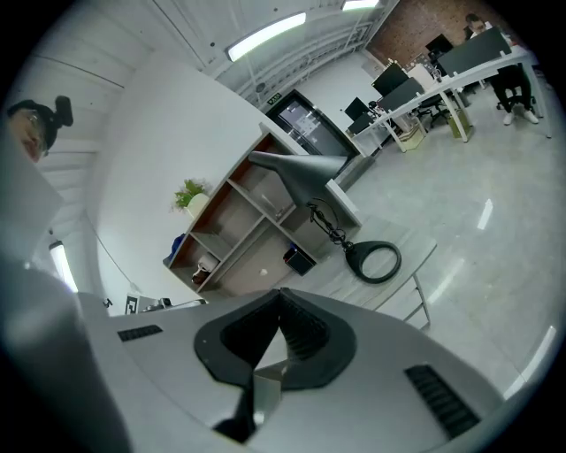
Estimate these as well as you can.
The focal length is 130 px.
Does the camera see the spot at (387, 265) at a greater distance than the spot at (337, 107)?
no
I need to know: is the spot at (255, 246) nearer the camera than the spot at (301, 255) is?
no
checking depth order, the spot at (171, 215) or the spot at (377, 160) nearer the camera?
spot at (171, 215)
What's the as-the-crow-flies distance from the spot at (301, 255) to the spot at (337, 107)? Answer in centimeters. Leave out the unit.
374
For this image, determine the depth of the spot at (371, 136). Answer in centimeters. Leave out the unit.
261
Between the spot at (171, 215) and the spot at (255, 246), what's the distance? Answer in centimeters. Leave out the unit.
53
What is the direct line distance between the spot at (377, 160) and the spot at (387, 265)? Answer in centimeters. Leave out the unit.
336
